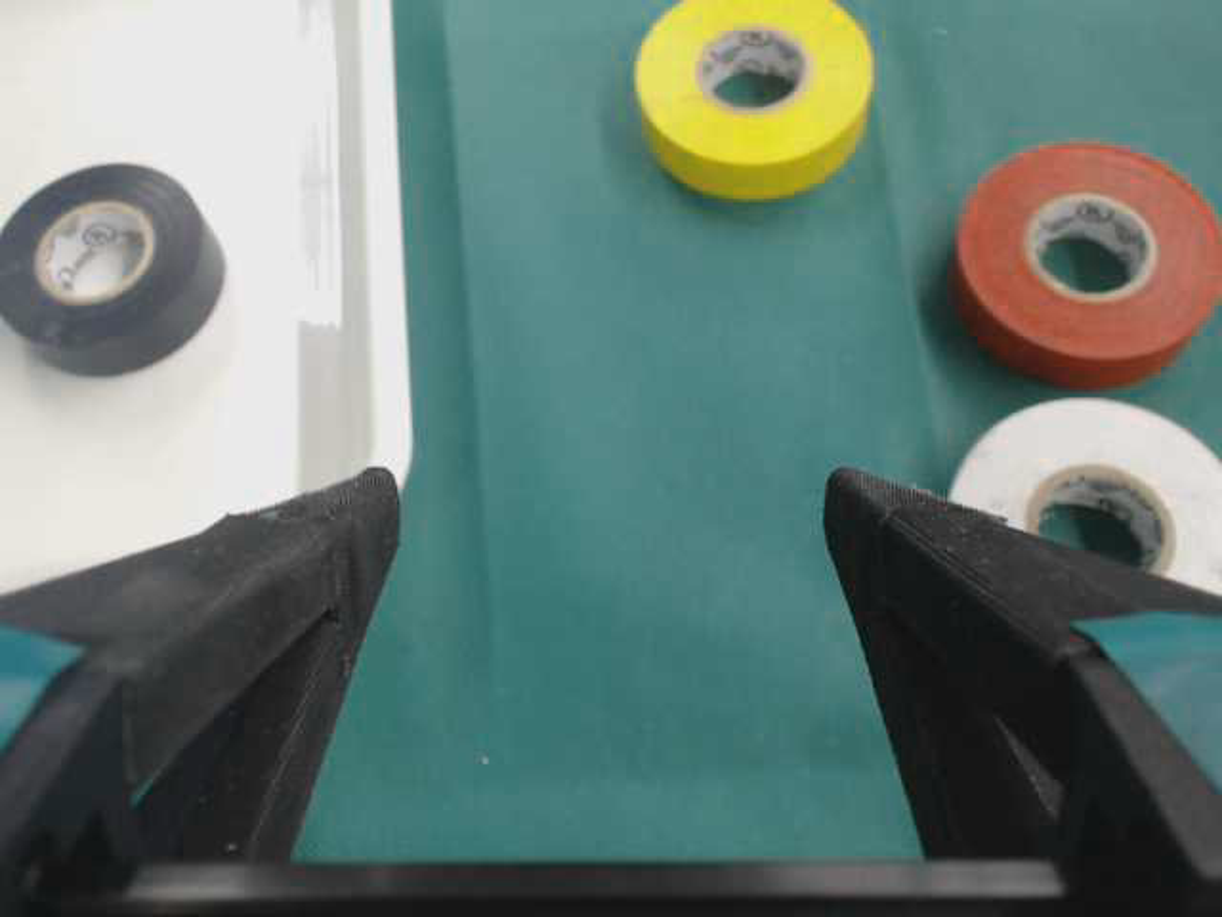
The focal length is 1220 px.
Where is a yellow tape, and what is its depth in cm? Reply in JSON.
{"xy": [732, 151], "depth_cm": 37.2}
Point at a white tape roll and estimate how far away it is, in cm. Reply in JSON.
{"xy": [1114, 457], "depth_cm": 31.8}
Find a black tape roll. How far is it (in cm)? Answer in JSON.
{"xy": [111, 262], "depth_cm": 39.0}
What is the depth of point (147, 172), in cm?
38.1
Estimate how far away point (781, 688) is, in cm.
31.9
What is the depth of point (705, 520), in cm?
34.1
